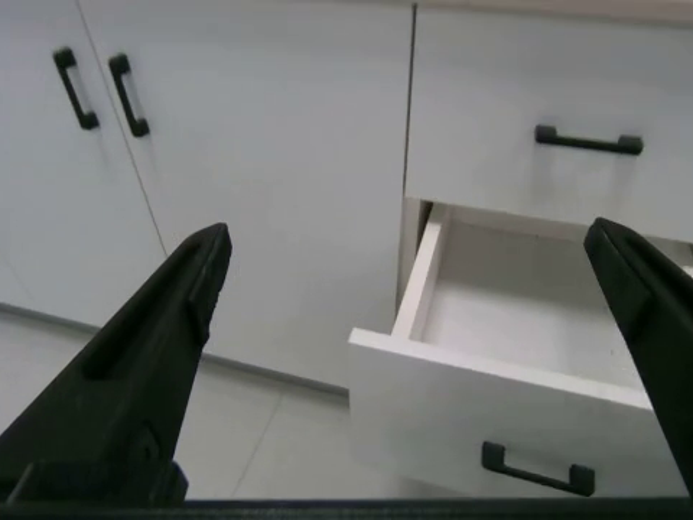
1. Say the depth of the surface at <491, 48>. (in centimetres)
45.3 cm
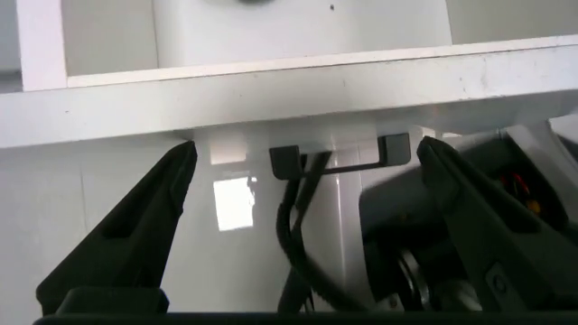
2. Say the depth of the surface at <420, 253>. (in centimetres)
47.2 cm
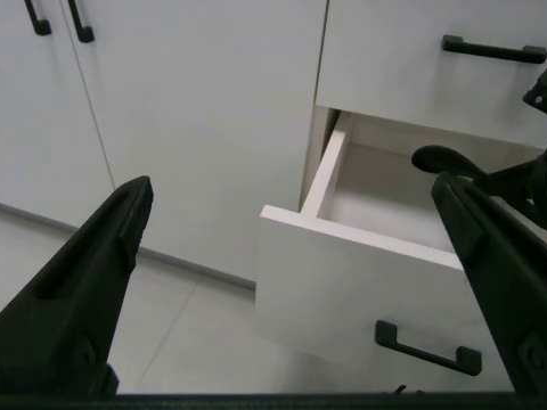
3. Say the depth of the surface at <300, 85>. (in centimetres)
50.7 cm
